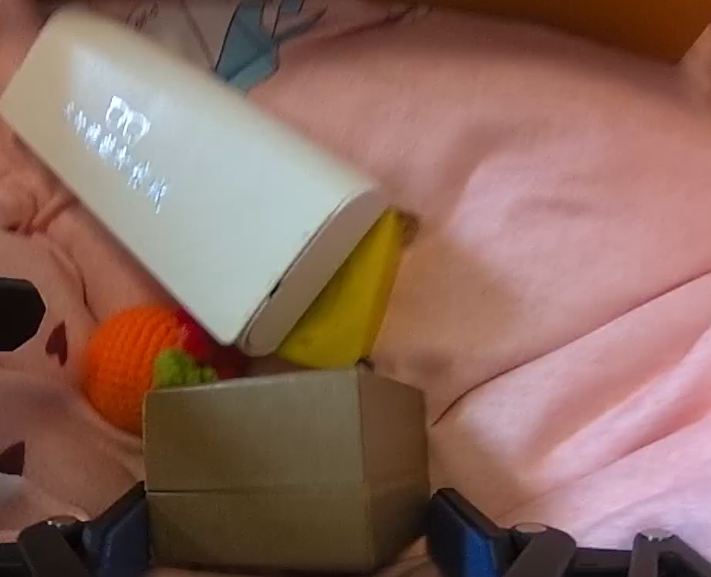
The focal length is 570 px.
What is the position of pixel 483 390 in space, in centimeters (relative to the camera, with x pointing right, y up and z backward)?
(3.8, -2.9, -16.6)

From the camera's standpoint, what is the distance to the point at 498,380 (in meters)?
0.165

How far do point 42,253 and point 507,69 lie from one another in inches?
6.96

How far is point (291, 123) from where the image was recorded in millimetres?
198

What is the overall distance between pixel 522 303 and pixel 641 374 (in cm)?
4.2

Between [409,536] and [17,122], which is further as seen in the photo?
[17,122]

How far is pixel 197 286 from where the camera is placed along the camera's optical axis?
0.542 ft

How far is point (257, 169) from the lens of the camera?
16.6cm

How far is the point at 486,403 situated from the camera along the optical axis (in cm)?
16.3

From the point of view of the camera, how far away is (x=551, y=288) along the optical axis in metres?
0.166

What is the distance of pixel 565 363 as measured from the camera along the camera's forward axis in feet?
0.524

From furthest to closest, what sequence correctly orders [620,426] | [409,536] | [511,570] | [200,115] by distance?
[200,115] > [620,426] > [409,536] > [511,570]

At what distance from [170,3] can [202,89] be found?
0.082 metres

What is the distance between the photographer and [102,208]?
0.183 meters

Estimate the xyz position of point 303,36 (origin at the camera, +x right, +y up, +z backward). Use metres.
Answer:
(-0.018, 0.099, -0.211)

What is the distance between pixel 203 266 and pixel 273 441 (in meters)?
0.069

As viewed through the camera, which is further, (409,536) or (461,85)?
(461,85)

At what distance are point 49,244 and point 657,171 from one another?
0.212 m

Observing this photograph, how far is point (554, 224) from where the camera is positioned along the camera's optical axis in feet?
0.552

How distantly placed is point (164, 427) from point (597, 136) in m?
0.154

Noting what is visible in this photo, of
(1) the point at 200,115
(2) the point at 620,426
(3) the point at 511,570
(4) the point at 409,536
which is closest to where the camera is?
(3) the point at 511,570

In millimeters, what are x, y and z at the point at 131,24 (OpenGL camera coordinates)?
(-95, 120, -224)

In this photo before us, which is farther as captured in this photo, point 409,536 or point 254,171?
point 254,171
